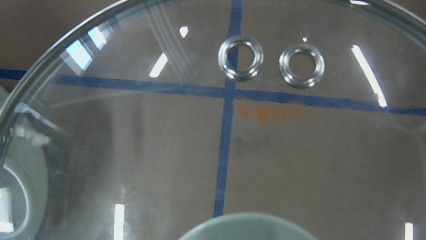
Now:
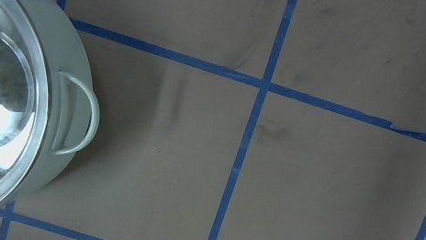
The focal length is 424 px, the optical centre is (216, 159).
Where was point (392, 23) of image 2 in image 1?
out of view
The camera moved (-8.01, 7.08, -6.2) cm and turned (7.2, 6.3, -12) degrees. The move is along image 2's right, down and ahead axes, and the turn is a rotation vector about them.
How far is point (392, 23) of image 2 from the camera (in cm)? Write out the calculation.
Match in image 1: out of view, so can't triangulate
Depth ≈ 46.9 cm
